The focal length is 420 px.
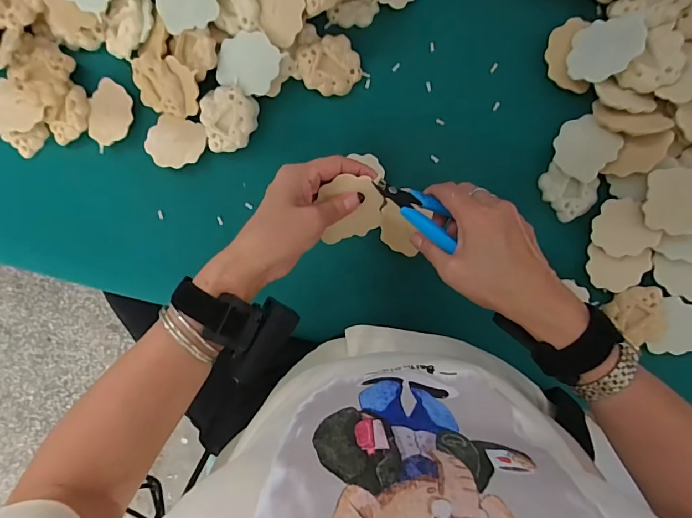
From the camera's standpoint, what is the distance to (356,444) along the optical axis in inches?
7.76

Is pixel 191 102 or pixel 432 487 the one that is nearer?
pixel 432 487

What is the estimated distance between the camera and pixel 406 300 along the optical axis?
1.492ft

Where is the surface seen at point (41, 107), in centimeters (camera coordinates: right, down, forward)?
(-32.8, -16.4, 45.0)

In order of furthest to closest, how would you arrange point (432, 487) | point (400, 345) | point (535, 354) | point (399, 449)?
point (400, 345) → point (535, 354) → point (399, 449) → point (432, 487)

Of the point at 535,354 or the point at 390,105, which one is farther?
the point at 390,105

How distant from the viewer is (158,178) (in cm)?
45.9

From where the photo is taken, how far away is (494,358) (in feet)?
1.298

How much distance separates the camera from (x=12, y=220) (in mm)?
481

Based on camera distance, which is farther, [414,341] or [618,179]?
[618,179]

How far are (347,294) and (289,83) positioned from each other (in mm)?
236

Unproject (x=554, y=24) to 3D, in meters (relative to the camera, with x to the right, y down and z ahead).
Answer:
(0.205, -0.231, 0.417)

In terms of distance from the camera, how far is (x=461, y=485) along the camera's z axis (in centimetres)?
17.4

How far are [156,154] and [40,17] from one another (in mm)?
191

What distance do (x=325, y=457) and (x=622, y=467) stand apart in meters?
0.258

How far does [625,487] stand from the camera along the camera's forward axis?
0.308m

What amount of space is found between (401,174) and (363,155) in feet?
0.145

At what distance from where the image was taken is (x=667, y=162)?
15.84 inches

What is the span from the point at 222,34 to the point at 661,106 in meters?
0.435

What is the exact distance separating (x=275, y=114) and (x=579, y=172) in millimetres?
317

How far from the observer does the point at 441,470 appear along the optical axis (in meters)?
0.181

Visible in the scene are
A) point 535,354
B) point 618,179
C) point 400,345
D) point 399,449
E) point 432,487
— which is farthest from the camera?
point 618,179

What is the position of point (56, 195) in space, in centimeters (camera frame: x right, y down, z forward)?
(-32.9, -7.3, 47.4)
